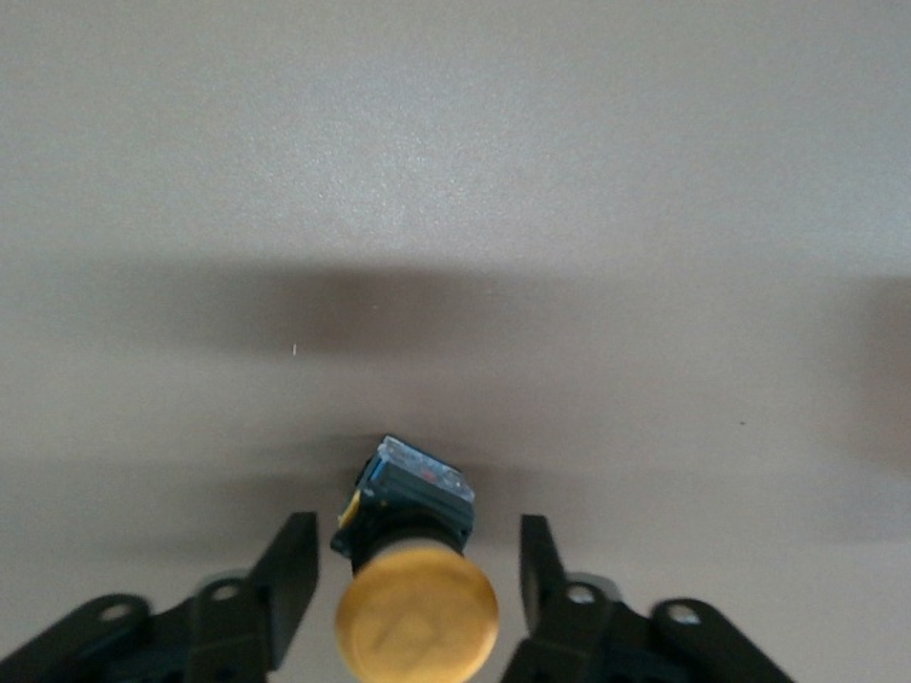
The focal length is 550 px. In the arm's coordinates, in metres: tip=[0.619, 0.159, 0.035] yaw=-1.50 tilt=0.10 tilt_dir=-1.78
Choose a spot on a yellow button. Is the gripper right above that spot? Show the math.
Yellow button: pixel (416, 605)
Going straight down, the gripper lands at: (422, 544)
Gap right in the picture ≈ -0.003 m
Gap up in the picture ≈ 0.009 m, after correcting for the viewing angle (in raw pixels, the point is below the landing spot)
Picture right, in the arm's axes = (cos(yaw), sin(yaw)) = (cos(-1.50), sin(-1.50)) = (0.071, -0.997)
Picture up, in the arm's axes = (-sin(yaw), cos(yaw)) = (0.997, 0.071)
Move = gap right × picture right + gap up × picture up = -0.003 × (0.071, -0.997) + 0.009 × (0.997, 0.071) = (0.009, 0.004) m
Goal = tip + move = (0.619, 0.159) + (0.009, 0.004) = (0.628, 0.163) m
Distance to move = √(0.009² + 0.004²) = 0.010 m
Lined up (within 0.02 m)? 0.010 < 0.02, so yes
